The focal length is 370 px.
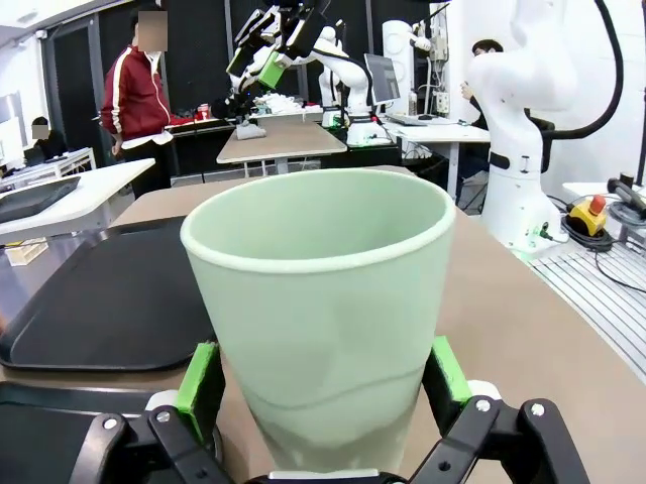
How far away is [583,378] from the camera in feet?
0.699

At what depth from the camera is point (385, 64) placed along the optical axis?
242.4 centimetres

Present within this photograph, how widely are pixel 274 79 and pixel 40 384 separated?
0.388 m

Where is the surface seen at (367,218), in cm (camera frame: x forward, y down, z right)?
(13.3, -1.1, 1.7)

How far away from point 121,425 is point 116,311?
29.7 cm

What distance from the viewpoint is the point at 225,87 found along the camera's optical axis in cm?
395.8

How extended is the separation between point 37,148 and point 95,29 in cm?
173.3

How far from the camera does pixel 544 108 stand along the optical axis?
1.832 feet

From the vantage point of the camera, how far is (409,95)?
102.33 inches

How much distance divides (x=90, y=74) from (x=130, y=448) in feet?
16.767

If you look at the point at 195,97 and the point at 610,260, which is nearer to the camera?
the point at 610,260

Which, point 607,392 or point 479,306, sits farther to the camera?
point 479,306

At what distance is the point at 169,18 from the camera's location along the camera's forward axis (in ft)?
11.424

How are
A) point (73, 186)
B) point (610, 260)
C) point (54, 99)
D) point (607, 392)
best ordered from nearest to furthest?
1. point (607, 392)
2. point (610, 260)
3. point (73, 186)
4. point (54, 99)

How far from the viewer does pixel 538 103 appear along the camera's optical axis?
1.817ft

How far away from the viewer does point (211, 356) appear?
0.122 metres

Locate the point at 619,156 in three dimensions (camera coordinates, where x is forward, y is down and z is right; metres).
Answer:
(2.040, -0.692, 2.234)
